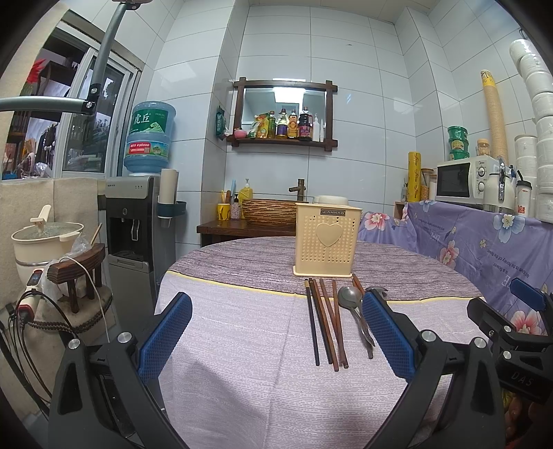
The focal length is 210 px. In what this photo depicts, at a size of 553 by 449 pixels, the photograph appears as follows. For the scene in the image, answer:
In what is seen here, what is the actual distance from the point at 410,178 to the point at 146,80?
1.92m

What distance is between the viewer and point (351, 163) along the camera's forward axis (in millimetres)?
1412

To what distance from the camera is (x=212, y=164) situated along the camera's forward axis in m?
1.20

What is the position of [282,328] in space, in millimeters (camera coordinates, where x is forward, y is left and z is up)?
(259, -7, -128)

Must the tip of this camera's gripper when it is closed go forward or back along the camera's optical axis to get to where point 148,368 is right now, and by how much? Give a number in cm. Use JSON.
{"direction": "back", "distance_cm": 7.6}

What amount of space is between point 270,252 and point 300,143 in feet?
3.25

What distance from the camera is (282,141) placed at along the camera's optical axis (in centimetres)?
134.6

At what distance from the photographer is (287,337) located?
241 mm

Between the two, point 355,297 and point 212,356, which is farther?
point 355,297

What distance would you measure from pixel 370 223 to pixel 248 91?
1298 millimetres

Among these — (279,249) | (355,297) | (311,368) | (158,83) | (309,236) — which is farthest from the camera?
(158,83)

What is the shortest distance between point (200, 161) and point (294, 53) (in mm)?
1233

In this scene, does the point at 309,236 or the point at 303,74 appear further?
the point at 303,74

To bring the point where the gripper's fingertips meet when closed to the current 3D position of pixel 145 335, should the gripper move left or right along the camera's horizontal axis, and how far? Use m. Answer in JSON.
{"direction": "left", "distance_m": 0.052}

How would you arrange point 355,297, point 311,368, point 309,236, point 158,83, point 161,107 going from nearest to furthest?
point 311,368 → point 355,297 → point 309,236 → point 161,107 → point 158,83

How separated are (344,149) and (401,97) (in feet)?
2.52

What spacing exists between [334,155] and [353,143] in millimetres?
178

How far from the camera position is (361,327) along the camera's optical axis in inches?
10.20

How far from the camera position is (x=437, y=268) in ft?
1.58

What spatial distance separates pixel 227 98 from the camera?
1281mm

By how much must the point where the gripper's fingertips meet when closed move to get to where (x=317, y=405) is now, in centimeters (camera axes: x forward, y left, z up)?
(0.5, -3.6, -11.7)

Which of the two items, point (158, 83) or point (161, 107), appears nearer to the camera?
point (161, 107)

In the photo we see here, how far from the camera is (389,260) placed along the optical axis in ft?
1.91

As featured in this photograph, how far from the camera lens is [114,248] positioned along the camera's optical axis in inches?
34.97

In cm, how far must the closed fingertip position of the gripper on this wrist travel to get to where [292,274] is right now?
33.6

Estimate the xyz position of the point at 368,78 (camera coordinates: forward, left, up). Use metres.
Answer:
(1.276, -0.747, 1.247)

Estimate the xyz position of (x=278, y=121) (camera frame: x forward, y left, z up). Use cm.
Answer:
(132.4, -1.2, 76.1)
